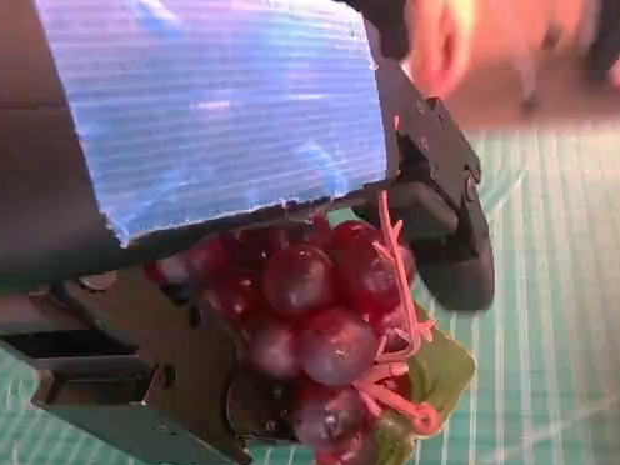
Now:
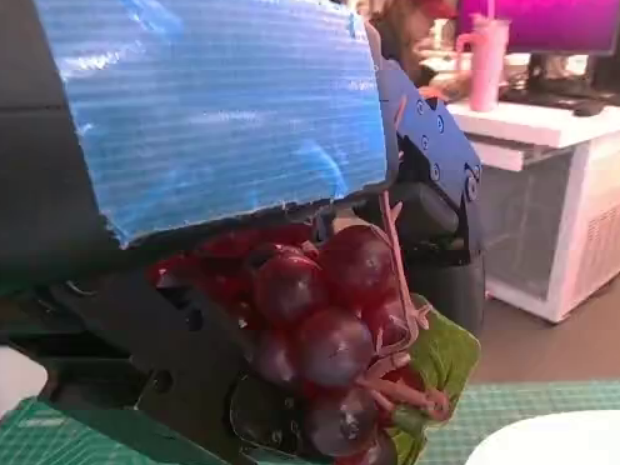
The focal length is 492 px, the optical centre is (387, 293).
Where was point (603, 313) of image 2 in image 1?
out of view
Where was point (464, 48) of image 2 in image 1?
out of view
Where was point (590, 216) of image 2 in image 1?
out of view
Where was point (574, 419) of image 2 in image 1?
out of view
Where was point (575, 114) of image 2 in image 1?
out of view
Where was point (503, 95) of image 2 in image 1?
out of view
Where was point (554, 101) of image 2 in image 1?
out of view
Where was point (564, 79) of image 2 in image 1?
out of view
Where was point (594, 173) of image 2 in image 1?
out of view
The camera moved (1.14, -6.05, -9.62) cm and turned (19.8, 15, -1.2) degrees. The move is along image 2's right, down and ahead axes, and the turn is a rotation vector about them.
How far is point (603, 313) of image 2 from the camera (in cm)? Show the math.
Match in image 1: out of view, so can't triangulate
Estimated depth ≈ 200.8 cm
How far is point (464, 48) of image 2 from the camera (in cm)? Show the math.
Match in image 1: out of view, so can't triangulate
Estimated depth ≈ 163.2 cm
